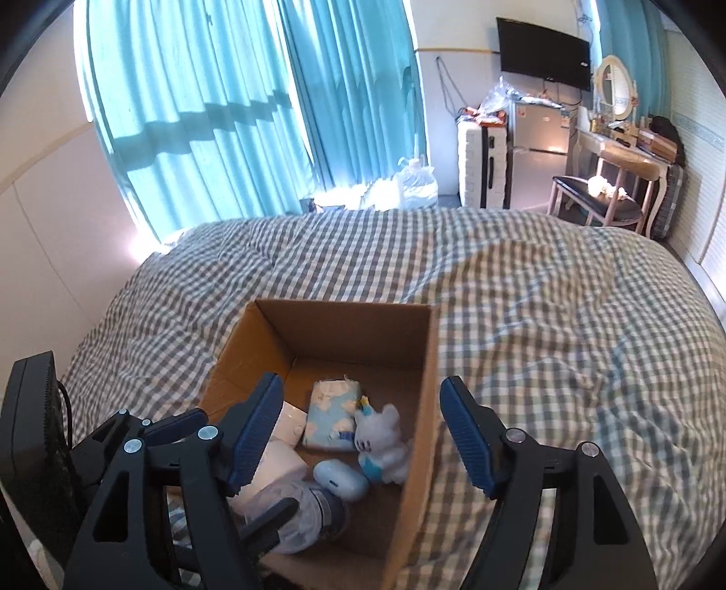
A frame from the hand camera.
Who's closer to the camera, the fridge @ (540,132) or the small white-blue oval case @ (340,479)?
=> the small white-blue oval case
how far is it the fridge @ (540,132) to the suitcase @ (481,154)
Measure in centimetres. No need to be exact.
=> 44 cm
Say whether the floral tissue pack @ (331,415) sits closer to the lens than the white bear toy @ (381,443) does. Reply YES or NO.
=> NO
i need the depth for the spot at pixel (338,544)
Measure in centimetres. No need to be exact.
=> 18 cm
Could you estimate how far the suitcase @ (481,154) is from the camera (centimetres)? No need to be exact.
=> 138 cm
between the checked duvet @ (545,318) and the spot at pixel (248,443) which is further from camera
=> the checked duvet @ (545,318)
